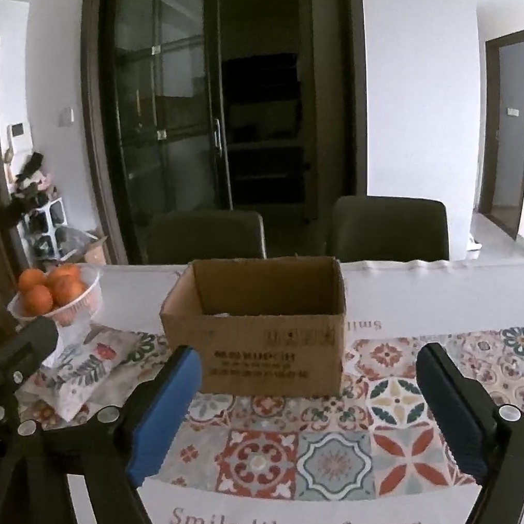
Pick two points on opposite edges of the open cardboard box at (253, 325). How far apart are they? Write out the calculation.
Real span ≈ 20.4 cm
Opposite edges: (253, 258), (253, 395)
Apparent span = 395 − 258 = 137 px
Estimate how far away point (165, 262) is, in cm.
86.5
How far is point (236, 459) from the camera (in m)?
0.331
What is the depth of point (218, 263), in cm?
48.6
